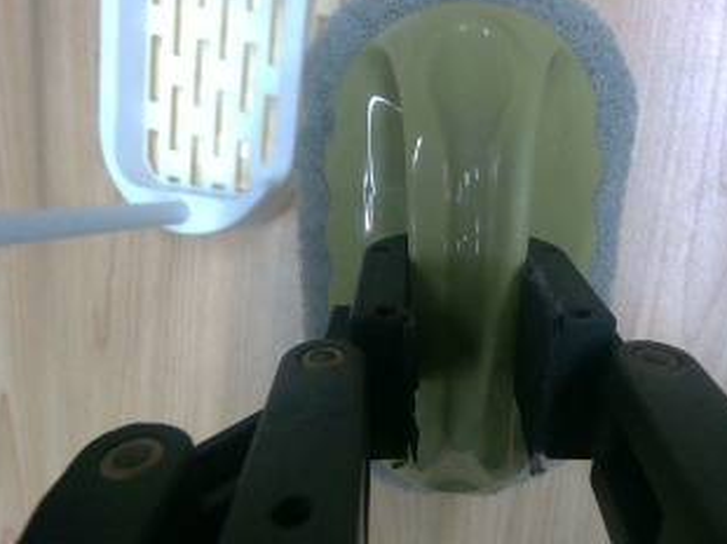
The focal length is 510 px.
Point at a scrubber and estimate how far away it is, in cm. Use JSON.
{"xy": [470, 116], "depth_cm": 9.1}
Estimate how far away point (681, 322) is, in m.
0.167
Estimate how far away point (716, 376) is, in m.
0.168
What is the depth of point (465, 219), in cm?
9.2
